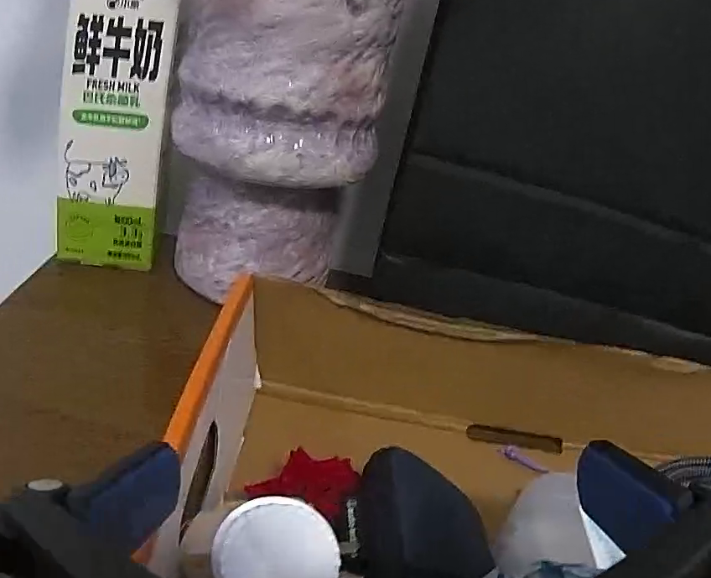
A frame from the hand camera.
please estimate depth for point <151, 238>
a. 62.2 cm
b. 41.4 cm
b
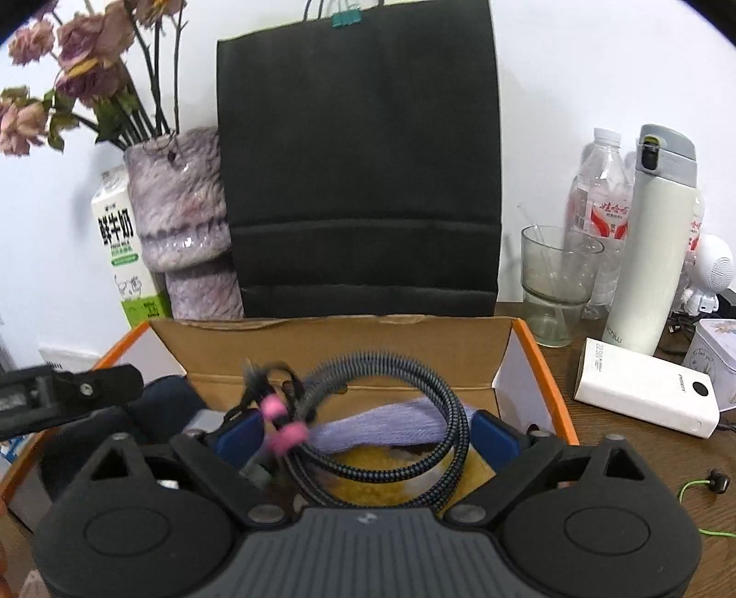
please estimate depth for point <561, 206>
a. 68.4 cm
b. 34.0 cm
b
